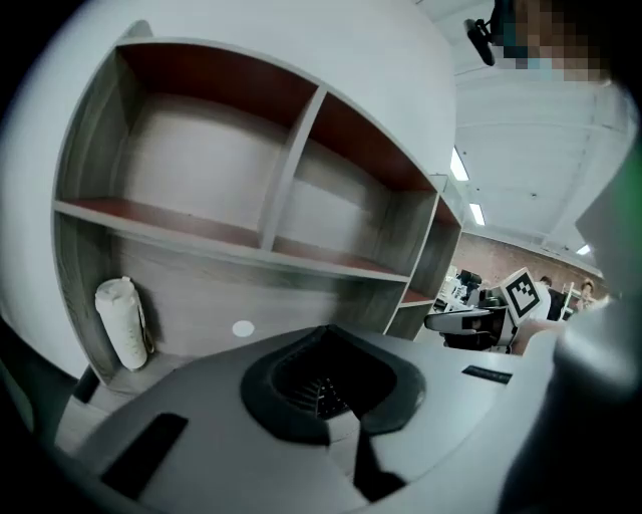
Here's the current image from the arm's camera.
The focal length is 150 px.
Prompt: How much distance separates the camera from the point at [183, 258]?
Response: That's 21.6 centimetres.

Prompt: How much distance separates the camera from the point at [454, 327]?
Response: That's 16.9 centimetres.

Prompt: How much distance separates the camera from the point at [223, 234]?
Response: That's 16.5 centimetres.

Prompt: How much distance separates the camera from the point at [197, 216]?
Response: That's 21.6 centimetres.

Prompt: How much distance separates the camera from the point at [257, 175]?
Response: That's 24.1 centimetres.

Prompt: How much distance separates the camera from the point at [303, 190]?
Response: That's 28.6 centimetres.

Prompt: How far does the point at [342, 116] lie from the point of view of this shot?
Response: I'd say 17.1 centimetres.

